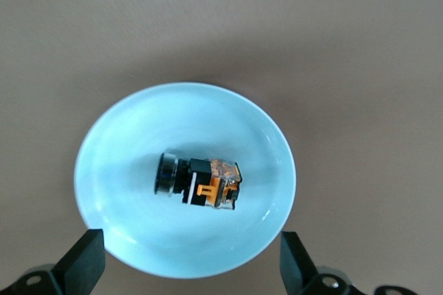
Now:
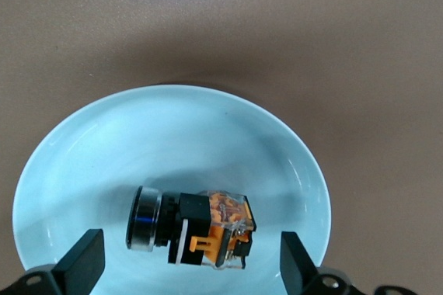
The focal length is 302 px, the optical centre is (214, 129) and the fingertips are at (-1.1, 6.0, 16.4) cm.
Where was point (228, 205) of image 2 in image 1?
[223, 167]
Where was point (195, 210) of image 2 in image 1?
[201, 167]
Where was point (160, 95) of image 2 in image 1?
[178, 90]
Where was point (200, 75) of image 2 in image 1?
[205, 76]
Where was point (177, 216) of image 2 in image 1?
[189, 170]
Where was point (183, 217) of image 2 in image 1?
[193, 171]
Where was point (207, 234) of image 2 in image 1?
[208, 183]
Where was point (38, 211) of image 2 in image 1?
[91, 170]
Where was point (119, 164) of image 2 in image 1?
[148, 138]
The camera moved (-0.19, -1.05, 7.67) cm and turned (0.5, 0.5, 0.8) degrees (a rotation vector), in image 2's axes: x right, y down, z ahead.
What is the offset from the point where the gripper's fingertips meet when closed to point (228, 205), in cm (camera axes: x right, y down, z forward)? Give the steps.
Same point in image 1: (223, 167)
Lens distortion: small
With the camera's turn undone = (223, 167) rotated by (-0.5, -0.5, -0.8) degrees = (221, 170)
Parallax in y = 170 − 205 = -35 px
Pixels from centre = 170 − 129 = 41 px
Depth = (focal length × move down − pixels from centre × move ahead) ÷ parallax = (302 × (-1.05) − 41 × 7.67) ÷ (-35) = (-317.1 − 314.47) ÷ (-35) = -631.57 ÷ (-35) = 18.0 cm
Right of the camera = (x − centre x) × depth ÷ focal length = (228 − 214) × 18.0 ÷ 302 = 0.8 cm
Down from the camera = (y − centre y) × depth ÷ focal length = (205 − 129) × 18.0 ÷ 302 = 4.5 cm
From the fingertips = (right, down, depth) − fingertips = (0.8, 4.5, 18.0) − (-1.1, 6.0, 16.4) = (1.9, -1.5, 1.6) cm
Would closing now pinch that exact spot? no
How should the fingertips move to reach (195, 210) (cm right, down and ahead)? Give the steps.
Same point in image 1: (201, 167)
Lens distortion: small
With the camera's turn undone = (201, 167) rotated by (-0.5, -0.5, -0.8) degrees = (199, 170)
Parallax in y = 170 − 210 = -40 px
Pixels from centre = 170 − 129 = 41 px
Depth = (focal length × move down − pixels from centre × move ahead) ÷ parallax = (302 × (-1.05) − 41 × 7.67) ÷ (-40) = (-317.1 − 314.47) ÷ (-40) = -631.57 ÷ (-40) = 15.8 cm
Right of the camera = (x − centre x) × depth ÷ focal length = (195 − 214) × 15.8 ÷ 302 = -1.0 cm
Down from the camera = (y − centre y) × depth ÷ focal length = (210 − 129) × 15.8 ÷ 302 = 4.2 cm
From the fingertips = (right, down, depth) − fingertips = (-1.0, 4.2, 15.8) − (-1.1, 6.0, 16.4) = (0.1, -1.8, -0.6) cm
Would closing now pinch that exact spot? maybe
